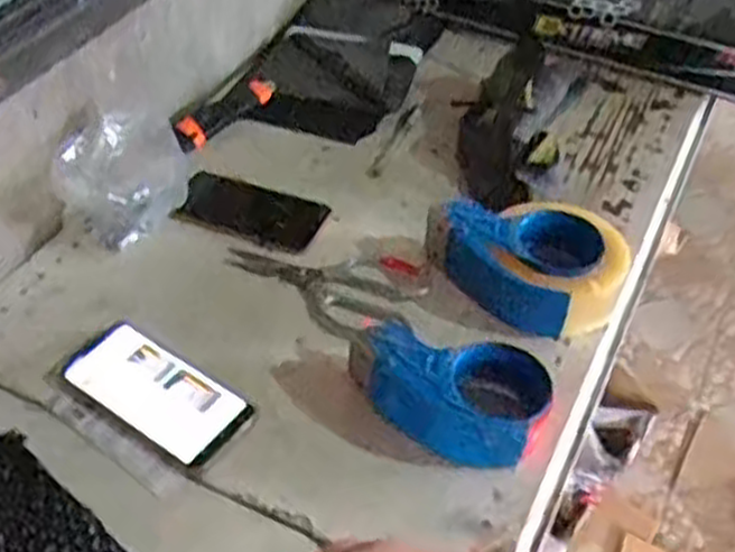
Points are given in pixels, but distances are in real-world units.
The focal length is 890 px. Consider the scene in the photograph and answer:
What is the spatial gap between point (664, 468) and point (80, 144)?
1256 mm

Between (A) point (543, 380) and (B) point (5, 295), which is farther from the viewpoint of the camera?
(B) point (5, 295)

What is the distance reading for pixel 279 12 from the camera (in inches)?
45.75

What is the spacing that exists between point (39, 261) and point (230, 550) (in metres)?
0.37

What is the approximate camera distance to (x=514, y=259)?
0.79 metres

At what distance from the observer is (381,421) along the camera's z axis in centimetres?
71.9

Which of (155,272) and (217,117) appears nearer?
(155,272)

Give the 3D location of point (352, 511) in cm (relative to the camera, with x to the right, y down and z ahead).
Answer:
(-1.1, 17.7, 66.7)

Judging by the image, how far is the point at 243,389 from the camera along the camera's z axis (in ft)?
2.46

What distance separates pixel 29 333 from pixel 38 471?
0.18 metres

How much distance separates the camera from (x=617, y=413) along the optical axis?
1.41m

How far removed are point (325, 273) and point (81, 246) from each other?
0.806 ft

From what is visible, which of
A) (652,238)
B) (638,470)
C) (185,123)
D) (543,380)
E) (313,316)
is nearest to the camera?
(543,380)

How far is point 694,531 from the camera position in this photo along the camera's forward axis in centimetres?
158.7

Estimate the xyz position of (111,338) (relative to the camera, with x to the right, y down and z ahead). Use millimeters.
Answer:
(-222, 54, 760)

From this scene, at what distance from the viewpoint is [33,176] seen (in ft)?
2.72

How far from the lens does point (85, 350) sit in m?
0.75

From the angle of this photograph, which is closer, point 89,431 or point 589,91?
point 89,431

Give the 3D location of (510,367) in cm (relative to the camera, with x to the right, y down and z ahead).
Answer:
(11.1, 7.1, 69.6)

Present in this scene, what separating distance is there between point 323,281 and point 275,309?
0.05 m

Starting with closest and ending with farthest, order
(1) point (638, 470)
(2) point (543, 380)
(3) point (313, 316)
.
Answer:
(2) point (543, 380) < (3) point (313, 316) < (1) point (638, 470)

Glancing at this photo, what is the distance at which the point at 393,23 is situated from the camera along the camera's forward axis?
123.2 centimetres

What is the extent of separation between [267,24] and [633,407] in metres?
0.81
